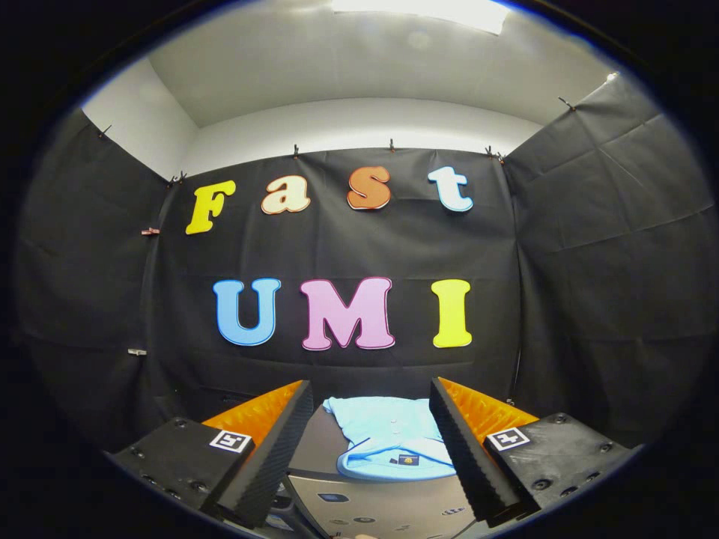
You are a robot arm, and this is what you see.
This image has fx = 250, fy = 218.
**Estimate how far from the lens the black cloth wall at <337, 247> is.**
~965 mm

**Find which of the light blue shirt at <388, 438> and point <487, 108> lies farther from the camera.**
point <487, 108>

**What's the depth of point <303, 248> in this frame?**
~972 mm

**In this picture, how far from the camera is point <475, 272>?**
~906 mm

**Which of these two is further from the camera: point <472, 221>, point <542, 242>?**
point <472, 221>

